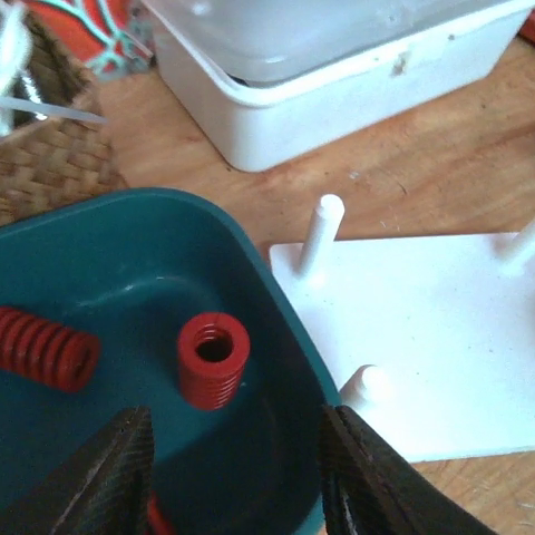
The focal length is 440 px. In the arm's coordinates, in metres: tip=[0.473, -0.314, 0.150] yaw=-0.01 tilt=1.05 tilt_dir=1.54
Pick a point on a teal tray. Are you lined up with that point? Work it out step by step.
Teal tray: at (89, 256)
Going straight down, the gripper lands at: (226, 499)
Error right in the picture ~ -0.070 m
Error up in the picture ~ 0.104 m
Picture right, in the arm's axes = (cos(yaw), sin(yaw)) = (cos(-0.01), sin(-0.01)) = (1.000, -0.010)
Picture up, in the arm's axes = (-sin(yaw), cos(yaw)) = (0.010, 1.000)
Move = error right * picture right + error up * picture up = -0.070 * (1.000, -0.010) + 0.104 * (0.010, 1.000) = (-0.069, 0.105) m
New position = tip + move = (0.473, -0.314) + (-0.069, 0.105) = (0.404, -0.209) m
Length of the move = sqrt((-0.069)**2 + 0.105**2) = 0.126 m
Lined up (within 0.02 m)? 0.126 >= 0.02, so no
